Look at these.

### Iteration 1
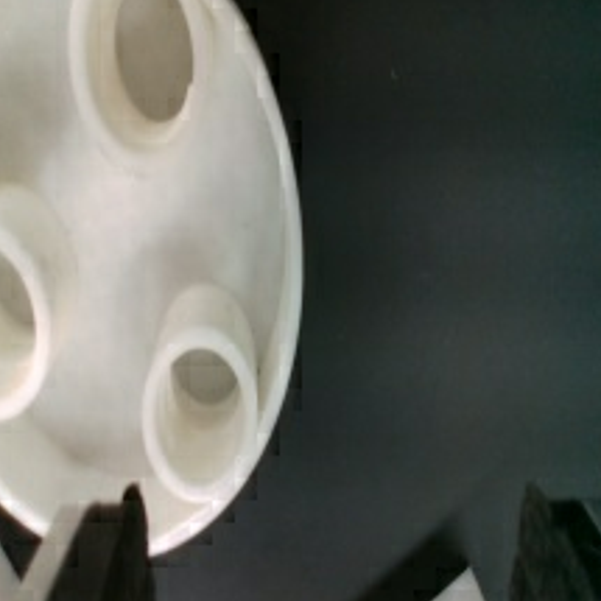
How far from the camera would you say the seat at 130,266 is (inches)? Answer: 5.8
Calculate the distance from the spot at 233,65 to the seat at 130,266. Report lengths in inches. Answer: 2.0
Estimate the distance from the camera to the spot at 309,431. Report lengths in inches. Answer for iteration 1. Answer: 6.6

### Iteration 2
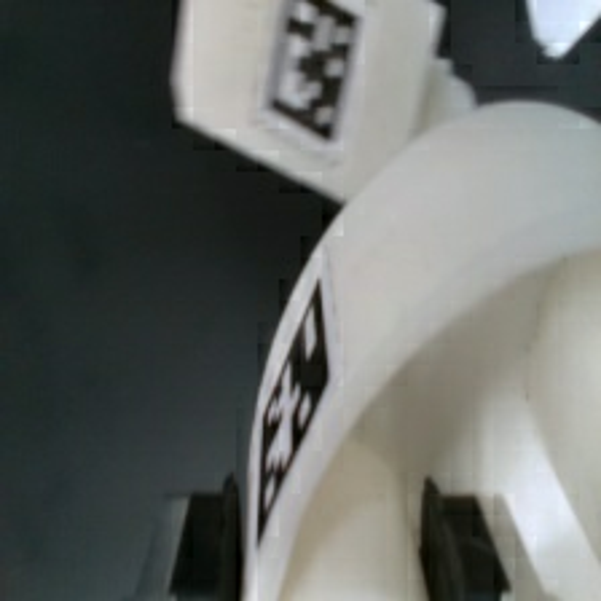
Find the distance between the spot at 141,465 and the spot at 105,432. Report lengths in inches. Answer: 0.6

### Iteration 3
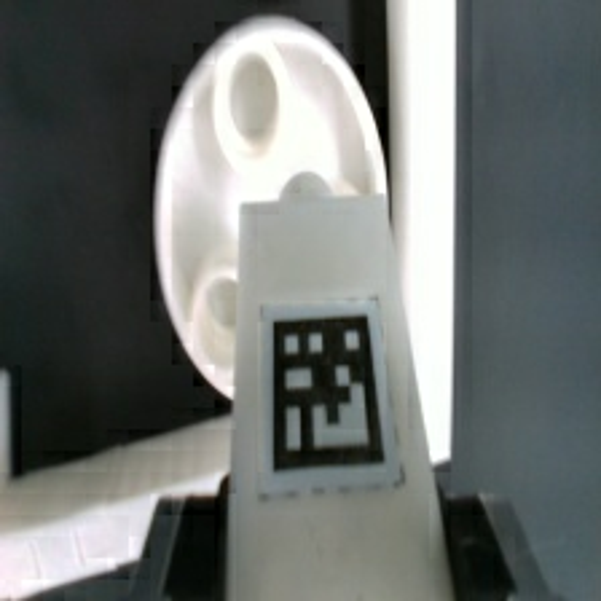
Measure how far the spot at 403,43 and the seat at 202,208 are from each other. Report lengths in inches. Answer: 3.9

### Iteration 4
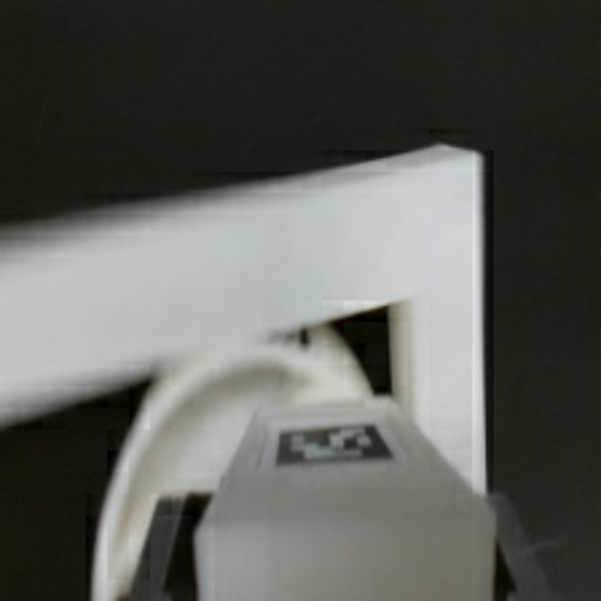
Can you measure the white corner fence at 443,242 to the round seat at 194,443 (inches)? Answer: 3.1
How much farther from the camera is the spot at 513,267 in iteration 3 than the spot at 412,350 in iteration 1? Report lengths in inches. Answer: 2.6

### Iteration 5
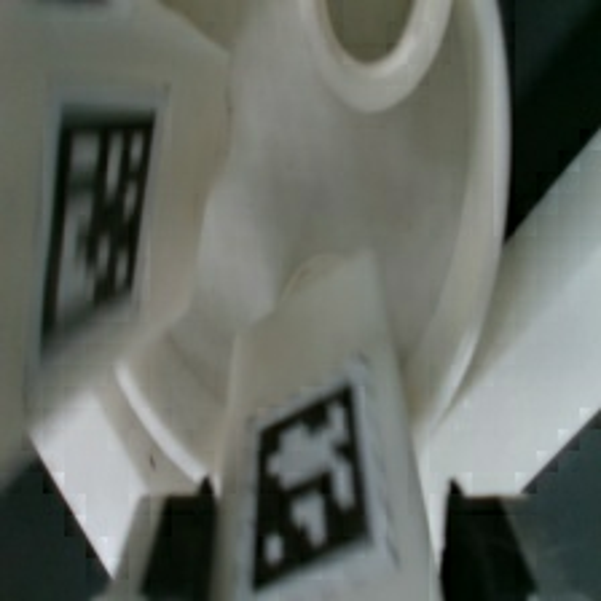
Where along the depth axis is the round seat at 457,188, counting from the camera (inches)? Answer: 4.3
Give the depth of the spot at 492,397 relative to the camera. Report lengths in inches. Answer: 4.1
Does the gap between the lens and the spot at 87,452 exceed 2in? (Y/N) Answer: Y
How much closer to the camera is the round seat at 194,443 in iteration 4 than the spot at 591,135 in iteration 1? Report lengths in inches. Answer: 1.4
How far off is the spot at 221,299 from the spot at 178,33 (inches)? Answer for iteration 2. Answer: 2.2
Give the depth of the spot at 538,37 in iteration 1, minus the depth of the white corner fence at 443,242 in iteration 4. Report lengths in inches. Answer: 1.3
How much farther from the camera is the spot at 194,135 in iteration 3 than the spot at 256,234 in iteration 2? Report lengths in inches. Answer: 1.3
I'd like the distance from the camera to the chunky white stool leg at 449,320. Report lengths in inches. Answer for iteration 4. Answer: 4.7
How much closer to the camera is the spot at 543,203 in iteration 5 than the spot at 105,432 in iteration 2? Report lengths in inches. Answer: 1.9
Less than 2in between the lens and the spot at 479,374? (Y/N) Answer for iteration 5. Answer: N
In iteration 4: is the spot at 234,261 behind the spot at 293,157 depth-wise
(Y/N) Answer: N
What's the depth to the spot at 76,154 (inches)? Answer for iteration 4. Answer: 5.4
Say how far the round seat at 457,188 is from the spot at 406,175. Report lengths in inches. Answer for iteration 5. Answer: 0.5
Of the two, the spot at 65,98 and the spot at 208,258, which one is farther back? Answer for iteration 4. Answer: spot at 65,98
